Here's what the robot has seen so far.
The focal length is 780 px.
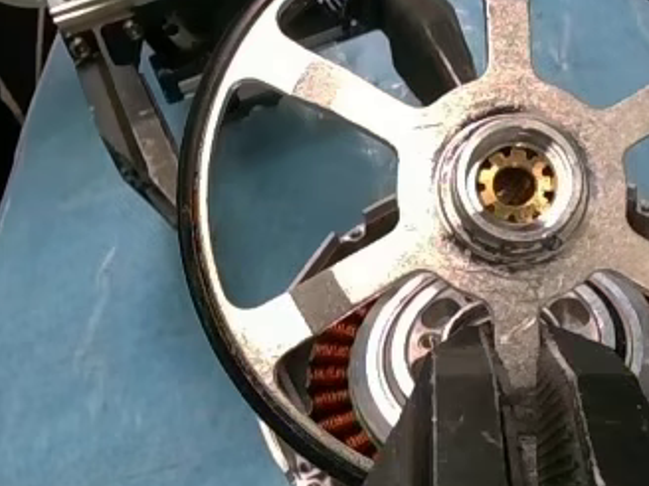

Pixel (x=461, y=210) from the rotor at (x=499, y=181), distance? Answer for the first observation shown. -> roughly 0.6 centimetres
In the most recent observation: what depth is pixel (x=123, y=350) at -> roughly 22.6 centimetres
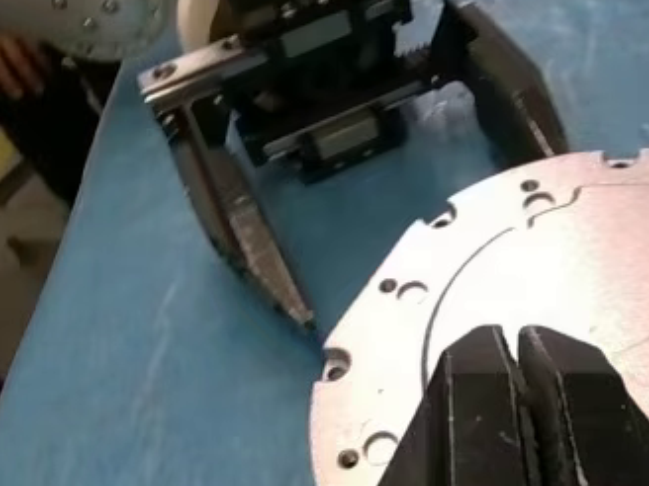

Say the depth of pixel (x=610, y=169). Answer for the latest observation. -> roughly 14.1 centimetres
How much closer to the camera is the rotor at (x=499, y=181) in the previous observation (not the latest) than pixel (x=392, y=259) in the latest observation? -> 4.1 centimetres
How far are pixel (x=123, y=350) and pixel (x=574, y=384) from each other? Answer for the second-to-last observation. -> roughly 17.1 centimetres
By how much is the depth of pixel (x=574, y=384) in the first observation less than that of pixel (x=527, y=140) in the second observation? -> 13.2 centimetres
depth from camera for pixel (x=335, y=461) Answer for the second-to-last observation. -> roughly 10.0 centimetres
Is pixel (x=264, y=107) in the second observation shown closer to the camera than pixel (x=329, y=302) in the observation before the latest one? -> no
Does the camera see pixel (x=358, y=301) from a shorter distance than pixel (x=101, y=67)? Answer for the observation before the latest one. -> yes
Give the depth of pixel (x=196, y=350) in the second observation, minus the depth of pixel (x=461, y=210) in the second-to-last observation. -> 11.8 centimetres
